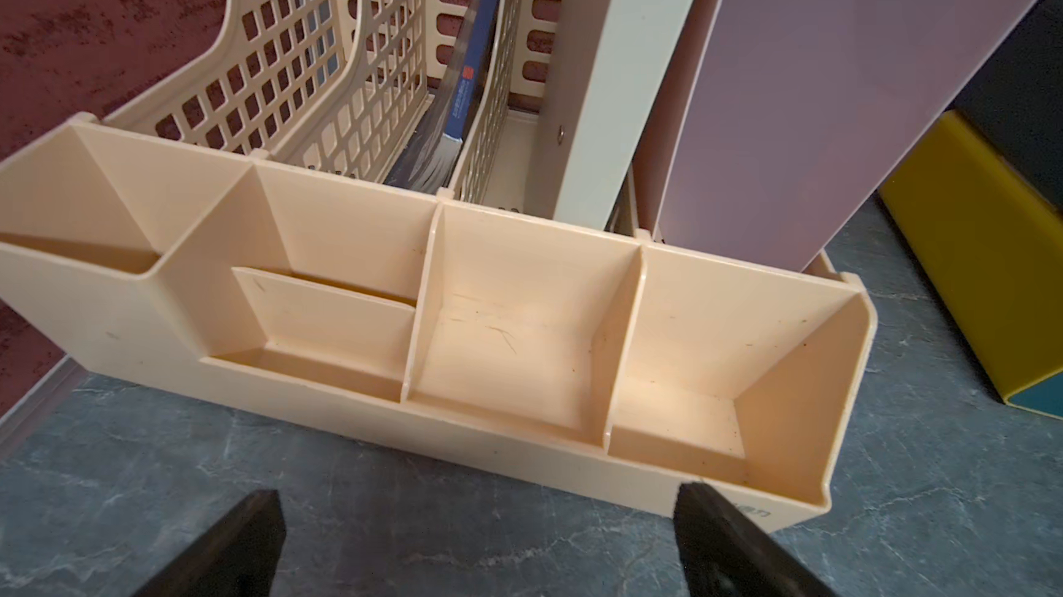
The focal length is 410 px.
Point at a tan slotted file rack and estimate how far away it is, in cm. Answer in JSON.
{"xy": [341, 417], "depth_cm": 17.6}
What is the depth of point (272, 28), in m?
0.28
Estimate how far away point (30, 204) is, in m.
0.16
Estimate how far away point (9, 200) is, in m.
0.15
